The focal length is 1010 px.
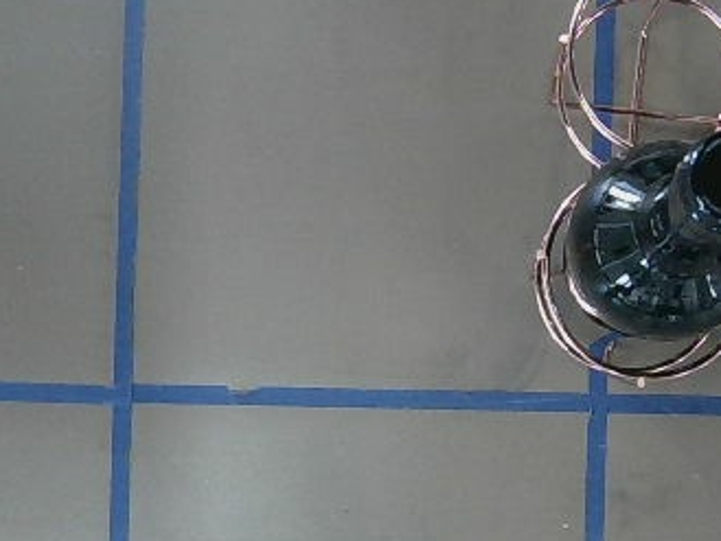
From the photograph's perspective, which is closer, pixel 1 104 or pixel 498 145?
pixel 498 145

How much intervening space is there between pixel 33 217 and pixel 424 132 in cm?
20.7

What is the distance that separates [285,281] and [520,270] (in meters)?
0.12

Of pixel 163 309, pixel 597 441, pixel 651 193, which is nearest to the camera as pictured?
pixel 651 193

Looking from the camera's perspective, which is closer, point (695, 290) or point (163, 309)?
point (695, 290)

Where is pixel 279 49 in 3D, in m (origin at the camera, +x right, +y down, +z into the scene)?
(-0.041, -0.113, 0.537)

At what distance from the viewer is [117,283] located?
543 mm

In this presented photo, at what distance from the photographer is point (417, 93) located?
20.69 inches

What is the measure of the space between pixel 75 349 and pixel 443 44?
0.25 meters

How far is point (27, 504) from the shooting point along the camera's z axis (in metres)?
0.54

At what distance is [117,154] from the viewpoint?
1.793 ft

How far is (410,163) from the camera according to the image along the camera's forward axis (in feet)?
1.72

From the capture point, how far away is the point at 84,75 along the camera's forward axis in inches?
21.71

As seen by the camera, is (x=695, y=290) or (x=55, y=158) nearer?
(x=695, y=290)

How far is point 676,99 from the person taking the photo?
0.51 meters

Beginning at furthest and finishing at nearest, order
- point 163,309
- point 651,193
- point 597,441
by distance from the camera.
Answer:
point 163,309 → point 597,441 → point 651,193

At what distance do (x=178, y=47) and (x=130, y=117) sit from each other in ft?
0.14

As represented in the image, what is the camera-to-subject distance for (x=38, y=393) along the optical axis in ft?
1.79

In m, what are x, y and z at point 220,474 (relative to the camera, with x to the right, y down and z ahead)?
(-0.072, 0.105, 0.529)

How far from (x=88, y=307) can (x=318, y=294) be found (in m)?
0.12

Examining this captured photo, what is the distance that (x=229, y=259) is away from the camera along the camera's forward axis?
21.06 inches

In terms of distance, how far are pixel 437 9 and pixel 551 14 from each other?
0.191 ft

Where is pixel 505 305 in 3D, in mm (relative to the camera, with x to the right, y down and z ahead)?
(74, 18, 513)
